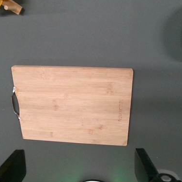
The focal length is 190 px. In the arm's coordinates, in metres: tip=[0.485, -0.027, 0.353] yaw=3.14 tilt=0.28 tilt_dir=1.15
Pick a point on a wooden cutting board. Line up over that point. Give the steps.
Wooden cutting board: pixel (74, 105)
Where the gripper would land: (103, 69)
Gap right in the picture ≈ -0.081 m
Gap up in the picture ≈ -0.106 m
Picture right, in the arm's axes = (cos(yaw), sin(yaw)) = (cos(3.14), sin(3.14)) = (-1.000, 0.002)
Picture up, in the arm's axes = (-sin(yaw), cos(yaw)) = (-0.002, -1.000)
Move = gap right × picture right + gap up × picture up = -0.081 × (-1.000, 0.002) + (-0.106) × (-0.002, -1.000) = (0.081, 0.106) m
Goal = tip + move = (0.485, -0.027) + (0.081, 0.106) = (0.566, 0.079) m
Distance to move = √(0.081² + 0.106²) = 0.133 m
Lined up to begin with (within 0.02 m)? 0.133 ≥ 0.02, so no
